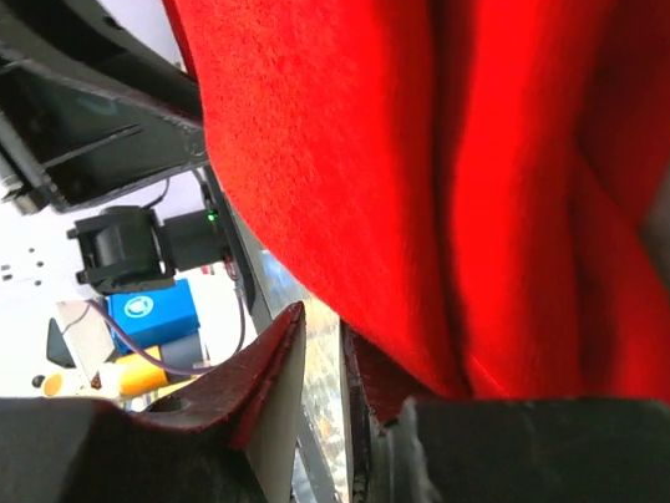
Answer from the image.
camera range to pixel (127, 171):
8.6 in
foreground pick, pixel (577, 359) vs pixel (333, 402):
pixel (577, 359)
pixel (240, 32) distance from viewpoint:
5.2 in
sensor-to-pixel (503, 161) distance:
2.7 in
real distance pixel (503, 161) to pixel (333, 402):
7.8 in
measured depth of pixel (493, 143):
2.8 in
